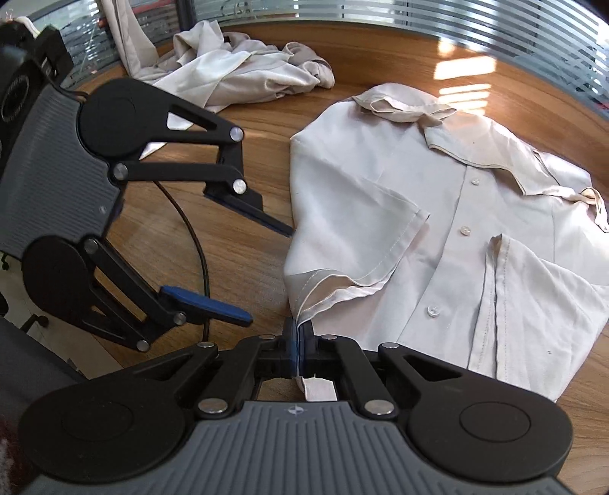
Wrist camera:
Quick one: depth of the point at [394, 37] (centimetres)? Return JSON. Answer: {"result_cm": 38.4}
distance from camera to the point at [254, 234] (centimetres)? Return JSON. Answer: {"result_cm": 26.6}
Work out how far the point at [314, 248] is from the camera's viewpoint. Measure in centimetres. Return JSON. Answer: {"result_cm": 22.7}
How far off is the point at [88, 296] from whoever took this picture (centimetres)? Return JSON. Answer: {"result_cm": 12.9}
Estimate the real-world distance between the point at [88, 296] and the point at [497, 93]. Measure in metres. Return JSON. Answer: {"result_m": 0.624}
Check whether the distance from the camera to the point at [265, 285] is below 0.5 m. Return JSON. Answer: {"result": true}
